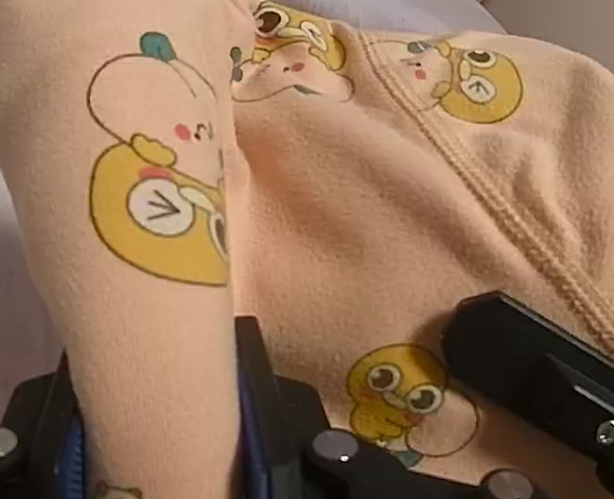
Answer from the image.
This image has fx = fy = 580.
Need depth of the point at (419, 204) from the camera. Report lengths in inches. ~5.3 inches
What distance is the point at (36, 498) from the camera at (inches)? ~2.7 inches
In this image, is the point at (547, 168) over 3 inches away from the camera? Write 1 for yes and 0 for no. 1
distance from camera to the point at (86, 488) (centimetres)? ~8.0 centimetres
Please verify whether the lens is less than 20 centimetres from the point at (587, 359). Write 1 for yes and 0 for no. 1
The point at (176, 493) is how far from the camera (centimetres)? ~8.1 centimetres
